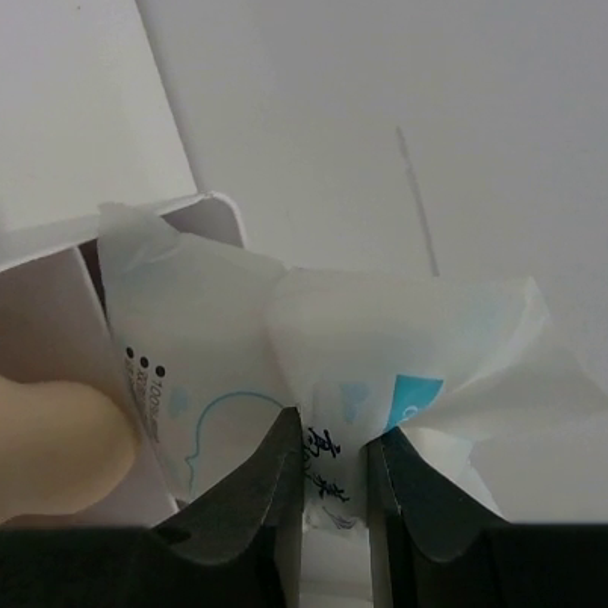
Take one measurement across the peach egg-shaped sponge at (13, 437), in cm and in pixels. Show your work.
True size ~ 3.1 cm
Endpoints: (13, 383), (13, 514)
Size in pixels = 514 - 383 = 131 px
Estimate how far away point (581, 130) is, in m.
0.302
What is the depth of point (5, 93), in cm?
25.0
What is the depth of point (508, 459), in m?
0.417
